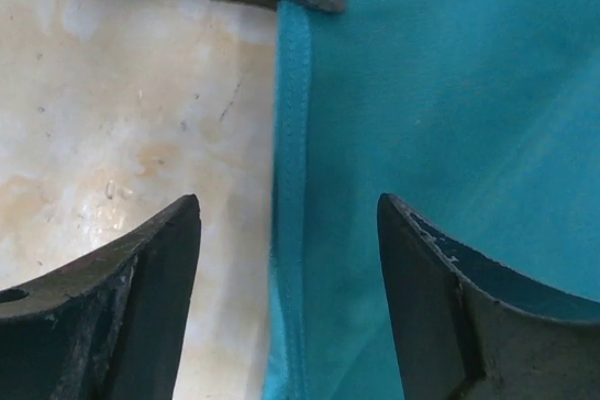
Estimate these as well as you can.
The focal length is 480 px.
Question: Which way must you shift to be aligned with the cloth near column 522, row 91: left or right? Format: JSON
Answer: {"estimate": "right"}

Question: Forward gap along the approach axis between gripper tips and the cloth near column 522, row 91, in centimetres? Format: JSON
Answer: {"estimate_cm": 6}

